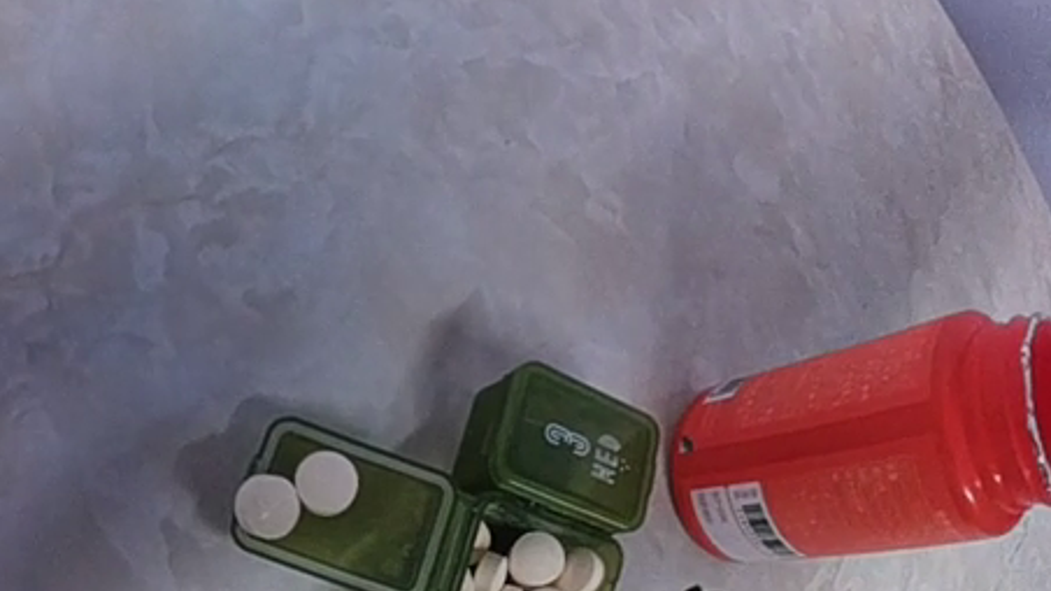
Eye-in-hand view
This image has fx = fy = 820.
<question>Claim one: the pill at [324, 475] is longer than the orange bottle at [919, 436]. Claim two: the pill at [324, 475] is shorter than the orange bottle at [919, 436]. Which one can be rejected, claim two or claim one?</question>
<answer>claim one</answer>
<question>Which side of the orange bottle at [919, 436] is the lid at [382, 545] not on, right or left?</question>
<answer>right</answer>
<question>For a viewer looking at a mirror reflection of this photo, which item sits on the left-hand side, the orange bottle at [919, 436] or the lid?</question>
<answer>the orange bottle</answer>
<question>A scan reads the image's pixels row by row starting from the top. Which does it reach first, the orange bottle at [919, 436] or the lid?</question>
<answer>the orange bottle</answer>
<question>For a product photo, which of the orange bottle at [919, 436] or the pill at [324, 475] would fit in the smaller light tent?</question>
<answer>the pill</answer>
